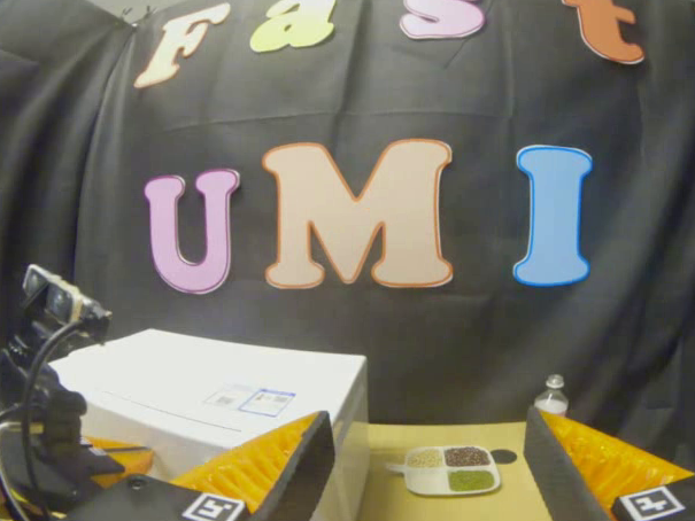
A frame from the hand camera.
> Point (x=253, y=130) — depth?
Approx. 29.8 inches.
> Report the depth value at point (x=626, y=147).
Approx. 22.6 inches.
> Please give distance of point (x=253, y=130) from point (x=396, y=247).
Approx. 17.2 inches.
